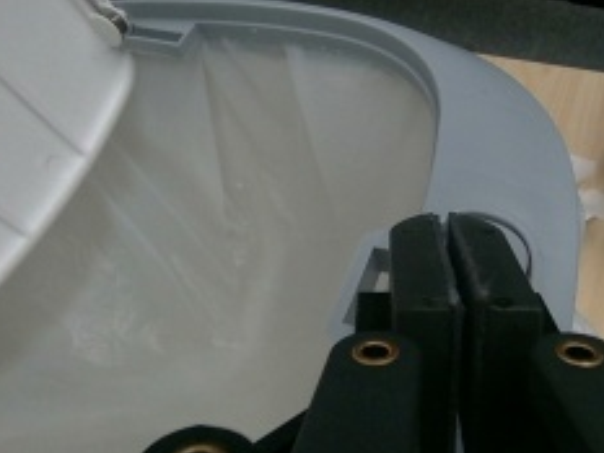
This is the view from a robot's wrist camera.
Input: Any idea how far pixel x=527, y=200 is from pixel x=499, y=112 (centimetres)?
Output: 3.0 cm
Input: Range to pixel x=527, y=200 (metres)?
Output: 0.125 m
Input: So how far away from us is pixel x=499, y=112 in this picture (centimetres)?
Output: 14.2 cm
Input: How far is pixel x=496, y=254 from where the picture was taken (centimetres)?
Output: 8.5 cm
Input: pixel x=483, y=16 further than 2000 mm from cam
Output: No
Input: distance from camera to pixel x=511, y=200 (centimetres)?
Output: 12.5 cm
